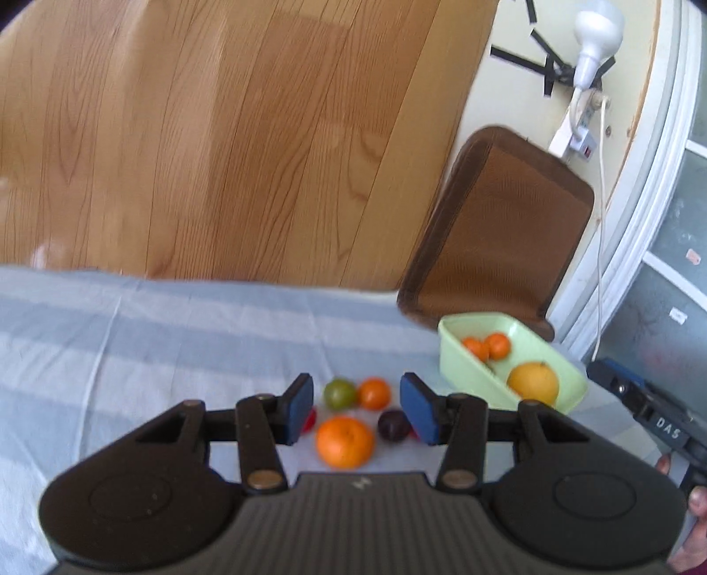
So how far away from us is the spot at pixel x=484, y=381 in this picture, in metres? Close to 0.301 m.
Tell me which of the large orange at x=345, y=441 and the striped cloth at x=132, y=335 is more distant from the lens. The striped cloth, by depth.
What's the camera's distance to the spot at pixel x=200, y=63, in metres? Estimated at 0.254 m.
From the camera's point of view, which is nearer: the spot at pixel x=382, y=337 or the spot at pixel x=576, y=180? The spot at pixel x=382, y=337 is closer to the camera.
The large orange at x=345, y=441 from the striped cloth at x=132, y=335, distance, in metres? The distance is about 0.217 m.
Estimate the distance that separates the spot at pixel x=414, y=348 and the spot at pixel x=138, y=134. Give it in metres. Somewhere around 0.422 m.
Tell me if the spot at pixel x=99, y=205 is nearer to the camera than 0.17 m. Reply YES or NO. NO
